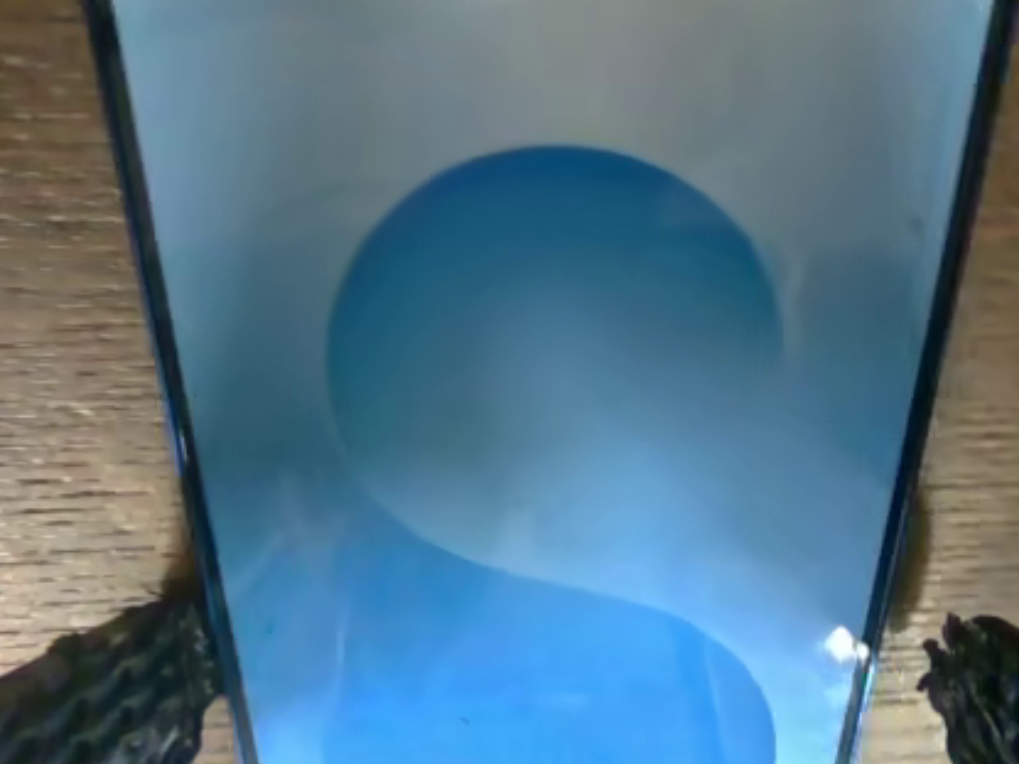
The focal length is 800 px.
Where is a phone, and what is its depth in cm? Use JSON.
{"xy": [551, 168], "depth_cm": 7.3}
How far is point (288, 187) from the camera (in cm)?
7.3
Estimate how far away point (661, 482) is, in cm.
8.7
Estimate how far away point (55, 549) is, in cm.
8.9
